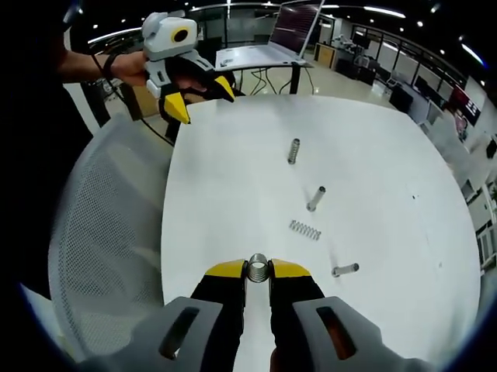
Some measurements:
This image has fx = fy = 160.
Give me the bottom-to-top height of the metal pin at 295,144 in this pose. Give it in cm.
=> It's 5.5 centimetres tall.
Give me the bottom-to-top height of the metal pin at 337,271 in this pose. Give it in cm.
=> Its top is 5.7 centimetres up.
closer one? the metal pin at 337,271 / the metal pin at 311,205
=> It looks like the metal pin at 337,271 is nearer.
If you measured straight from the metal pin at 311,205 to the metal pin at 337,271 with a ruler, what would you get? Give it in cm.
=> Close to 11.6 centimetres.
